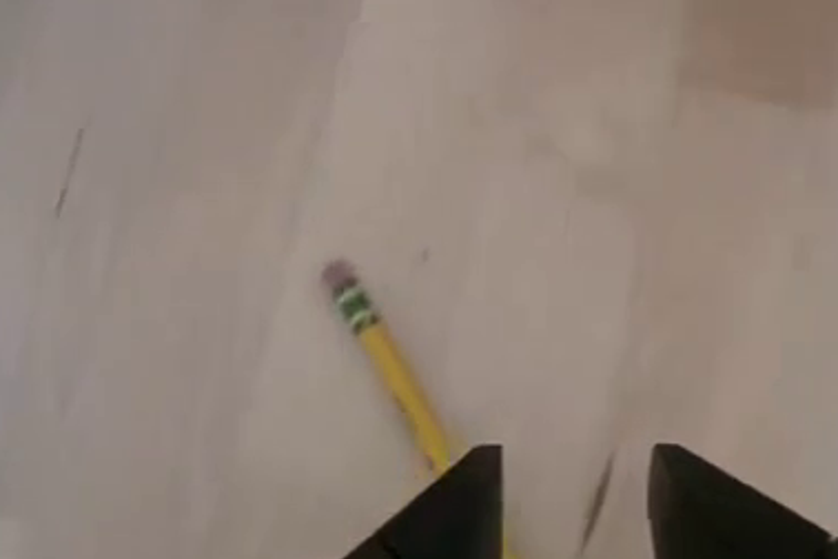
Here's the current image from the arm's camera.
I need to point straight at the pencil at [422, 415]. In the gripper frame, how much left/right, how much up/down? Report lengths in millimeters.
left by 28 mm; down by 22 mm
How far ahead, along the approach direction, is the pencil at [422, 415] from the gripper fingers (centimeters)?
7.2 cm
